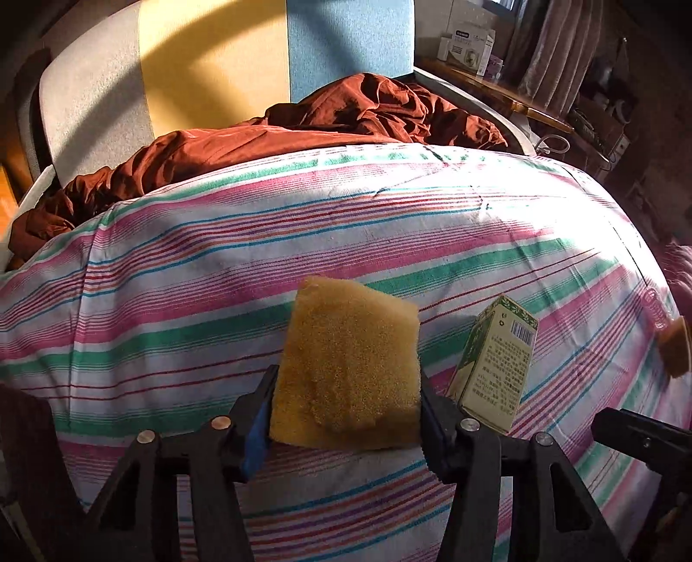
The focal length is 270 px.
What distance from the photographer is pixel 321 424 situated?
0.291 feet

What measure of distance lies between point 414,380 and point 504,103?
85.0 cm

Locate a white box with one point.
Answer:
(467, 43)

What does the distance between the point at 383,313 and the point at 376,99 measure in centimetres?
39.1

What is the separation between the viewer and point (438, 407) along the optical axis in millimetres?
85

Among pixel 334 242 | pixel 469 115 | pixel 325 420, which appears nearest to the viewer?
pixel 325 420

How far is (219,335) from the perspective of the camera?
0.426 ft

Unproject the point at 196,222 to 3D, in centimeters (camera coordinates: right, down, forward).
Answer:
(-10.5, -5.7, 16.3)

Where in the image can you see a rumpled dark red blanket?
(303, 130)

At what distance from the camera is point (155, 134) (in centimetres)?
45.9

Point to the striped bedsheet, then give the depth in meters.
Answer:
[216, 277], 0.146 meters

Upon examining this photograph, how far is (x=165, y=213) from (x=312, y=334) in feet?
0.54

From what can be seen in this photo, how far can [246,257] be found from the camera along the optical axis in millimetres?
155

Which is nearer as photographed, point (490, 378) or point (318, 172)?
point (490, 378)

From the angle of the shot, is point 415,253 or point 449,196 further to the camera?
point 449,196

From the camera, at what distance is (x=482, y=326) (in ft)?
0.42

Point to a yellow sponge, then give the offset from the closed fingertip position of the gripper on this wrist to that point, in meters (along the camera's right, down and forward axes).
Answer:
[350,363], offset (0.003, -0.012, -0.035)

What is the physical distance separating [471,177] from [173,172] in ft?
0.98

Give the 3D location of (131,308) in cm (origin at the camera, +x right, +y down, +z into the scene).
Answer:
(-13.6, 0.4, 13.0)

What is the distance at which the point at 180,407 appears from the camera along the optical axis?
108 millimetres

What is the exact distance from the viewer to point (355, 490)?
10.0 centimetres
